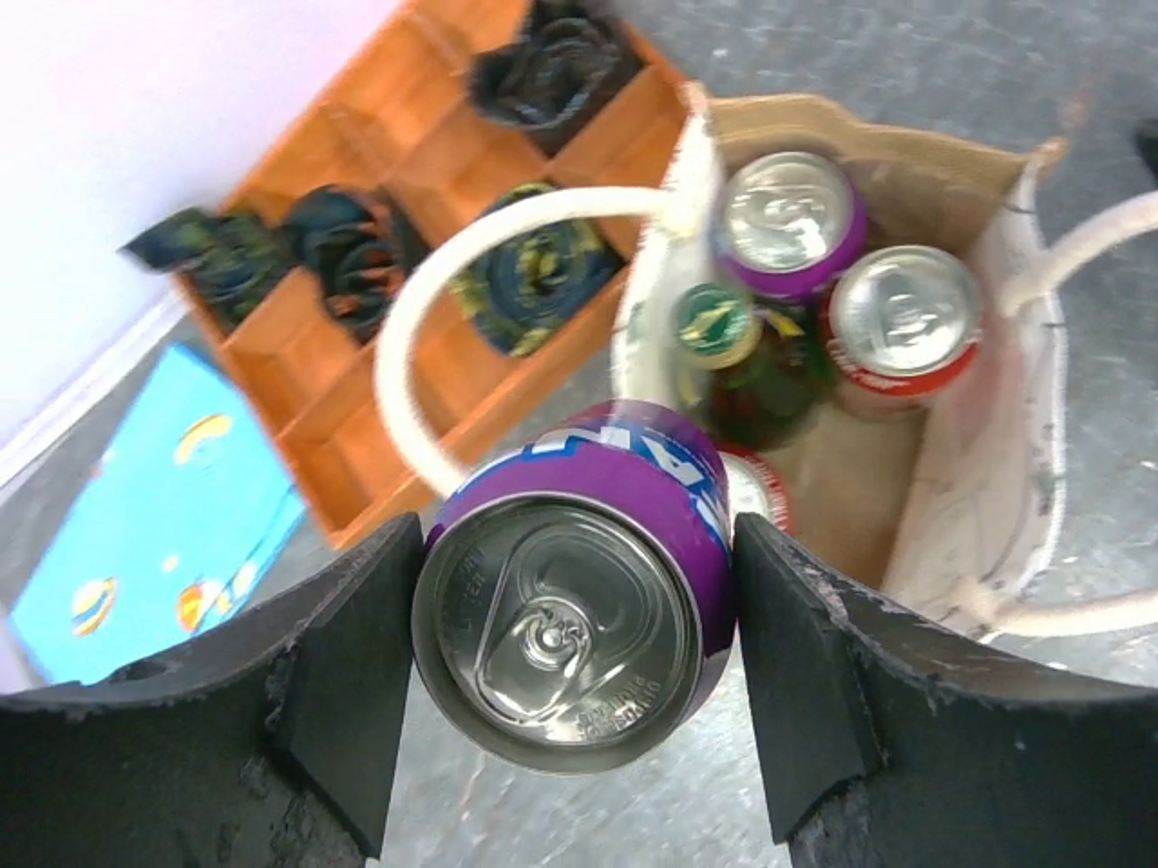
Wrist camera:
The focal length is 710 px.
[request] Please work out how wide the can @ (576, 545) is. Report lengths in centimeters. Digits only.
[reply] 5.7
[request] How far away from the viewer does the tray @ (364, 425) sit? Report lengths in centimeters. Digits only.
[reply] 49.7
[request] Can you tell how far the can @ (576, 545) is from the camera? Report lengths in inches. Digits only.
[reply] 4.8
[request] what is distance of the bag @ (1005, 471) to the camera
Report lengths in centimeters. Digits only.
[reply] 27.6
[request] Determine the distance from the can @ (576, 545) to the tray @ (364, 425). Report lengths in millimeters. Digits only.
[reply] 407
